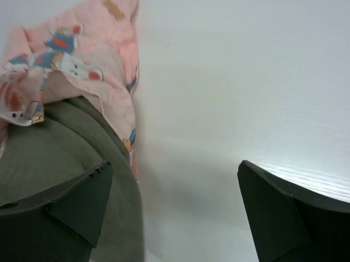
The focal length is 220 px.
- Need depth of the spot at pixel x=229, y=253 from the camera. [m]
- 0.281 m
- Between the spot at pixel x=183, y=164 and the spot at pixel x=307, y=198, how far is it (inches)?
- 9.6 in
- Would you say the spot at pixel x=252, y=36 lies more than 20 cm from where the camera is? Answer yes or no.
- yes
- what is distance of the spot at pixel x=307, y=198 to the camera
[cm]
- 8.0 cm
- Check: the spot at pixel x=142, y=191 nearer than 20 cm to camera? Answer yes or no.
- no
